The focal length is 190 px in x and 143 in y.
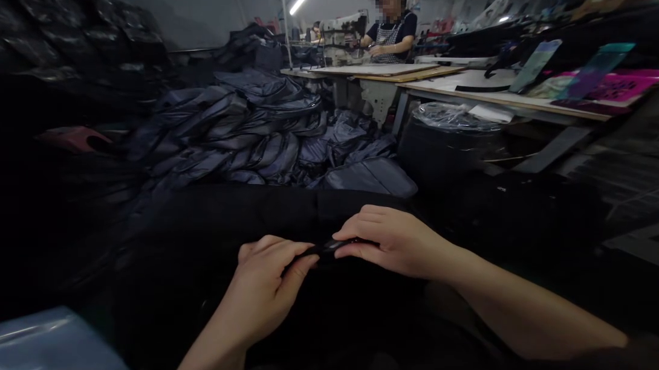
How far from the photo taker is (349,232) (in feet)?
0.676

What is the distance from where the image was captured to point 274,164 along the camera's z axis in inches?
46.36

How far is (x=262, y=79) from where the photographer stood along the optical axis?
1256mm

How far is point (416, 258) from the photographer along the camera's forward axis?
182 millimetres

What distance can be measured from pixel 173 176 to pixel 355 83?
1916 mm

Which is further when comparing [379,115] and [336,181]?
[379,115]

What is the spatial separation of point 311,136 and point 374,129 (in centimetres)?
45.4

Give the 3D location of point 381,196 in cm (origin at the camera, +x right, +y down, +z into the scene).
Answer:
(9.8, 2.8, 35.6)

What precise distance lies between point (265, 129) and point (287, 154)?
0.251 meters

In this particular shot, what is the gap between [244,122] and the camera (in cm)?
110.4

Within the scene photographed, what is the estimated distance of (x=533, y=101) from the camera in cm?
62.9

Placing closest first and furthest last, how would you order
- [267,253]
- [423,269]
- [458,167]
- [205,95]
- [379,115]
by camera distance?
[423,269], [267,253], [458,167], [205,95], [379,115]

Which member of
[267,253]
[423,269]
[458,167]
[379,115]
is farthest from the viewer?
[379,115]

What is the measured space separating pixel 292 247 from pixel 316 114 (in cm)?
127.2

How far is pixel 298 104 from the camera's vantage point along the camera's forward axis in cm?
119.5

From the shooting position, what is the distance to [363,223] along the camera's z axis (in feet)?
0.654

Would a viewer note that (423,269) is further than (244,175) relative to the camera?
No

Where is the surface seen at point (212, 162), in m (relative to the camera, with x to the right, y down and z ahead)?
(-0.695, -0.179, 1.144)

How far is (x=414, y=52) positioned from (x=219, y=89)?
6.144 m

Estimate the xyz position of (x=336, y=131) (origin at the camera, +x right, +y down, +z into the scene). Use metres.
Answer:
(0.044, -0.459, 1.214)

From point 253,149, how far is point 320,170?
446 millimetres

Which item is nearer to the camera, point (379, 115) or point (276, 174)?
point (276, 174)

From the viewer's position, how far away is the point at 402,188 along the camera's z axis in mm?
955
